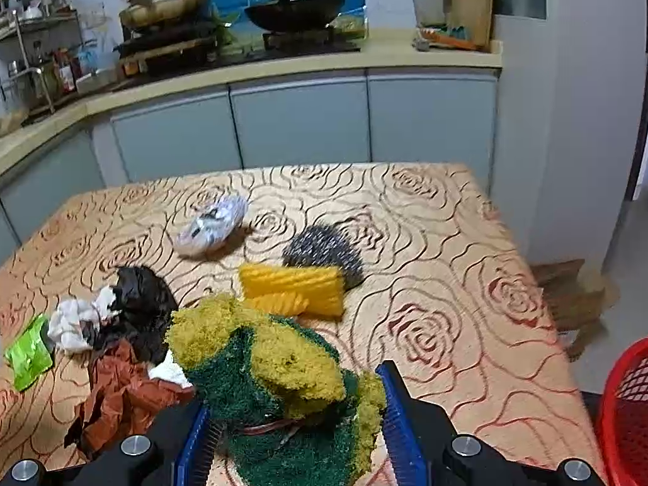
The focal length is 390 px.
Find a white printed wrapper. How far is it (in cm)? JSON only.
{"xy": [210, 230], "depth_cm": 36.1}
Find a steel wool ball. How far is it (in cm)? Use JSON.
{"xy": [324, 249], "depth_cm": 30.8}
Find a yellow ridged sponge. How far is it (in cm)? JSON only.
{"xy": [292, 284], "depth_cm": 27.4}
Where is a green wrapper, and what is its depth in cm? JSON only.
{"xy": [27, 353], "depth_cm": 27.4}
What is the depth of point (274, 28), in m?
1.023
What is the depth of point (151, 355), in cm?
26.7
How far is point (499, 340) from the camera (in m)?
0.257
